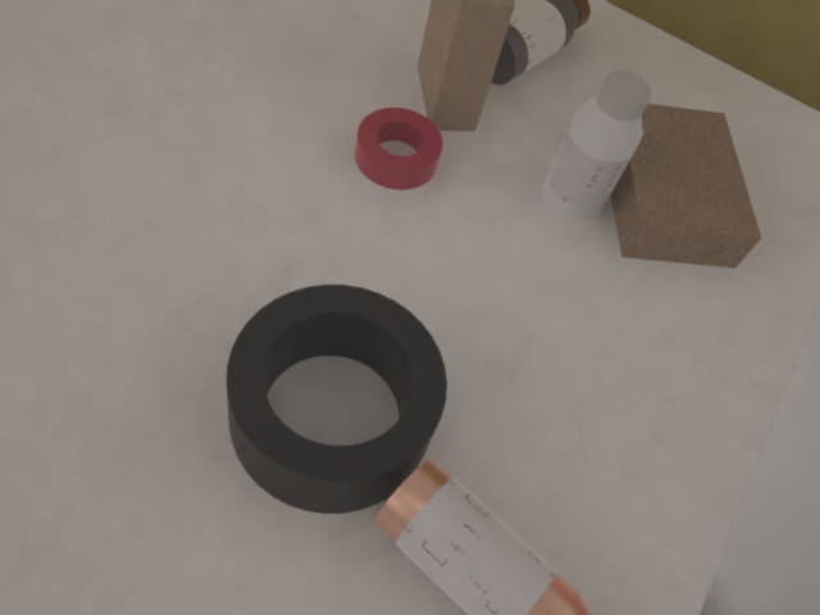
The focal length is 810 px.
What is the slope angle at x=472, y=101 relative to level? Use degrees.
90°
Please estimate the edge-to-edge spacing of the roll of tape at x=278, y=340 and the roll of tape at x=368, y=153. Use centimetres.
11.7 centimetres
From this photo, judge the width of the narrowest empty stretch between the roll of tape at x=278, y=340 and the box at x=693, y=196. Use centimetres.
17.4 centimetres
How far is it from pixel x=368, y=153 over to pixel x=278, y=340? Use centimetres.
17.0 centimetres
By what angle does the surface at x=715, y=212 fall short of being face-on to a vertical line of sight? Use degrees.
0°
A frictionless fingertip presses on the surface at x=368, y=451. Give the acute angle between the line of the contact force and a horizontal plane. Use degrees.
90°
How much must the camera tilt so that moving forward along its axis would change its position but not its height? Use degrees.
56°
